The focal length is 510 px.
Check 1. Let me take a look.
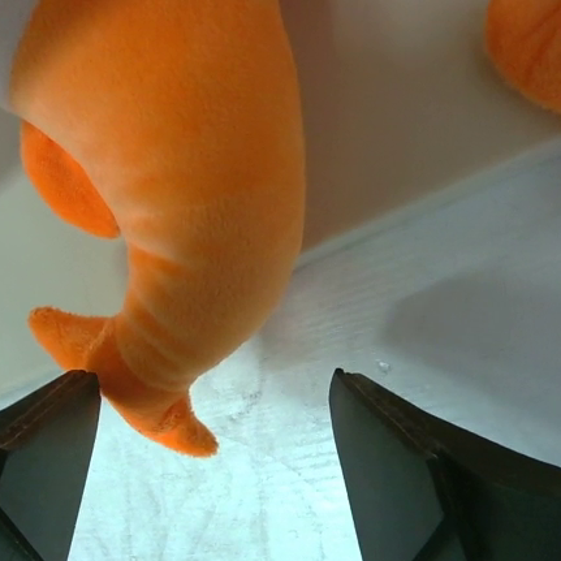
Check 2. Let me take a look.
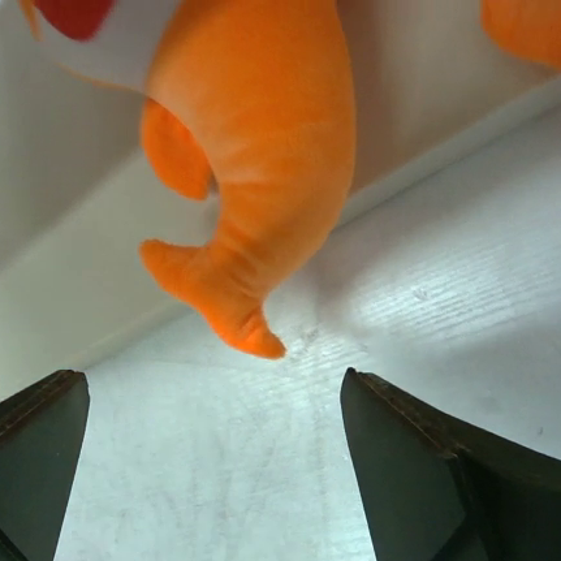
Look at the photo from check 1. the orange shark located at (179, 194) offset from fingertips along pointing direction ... 1.1 centimeters
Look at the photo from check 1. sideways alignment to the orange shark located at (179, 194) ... 0.5 centimeters left
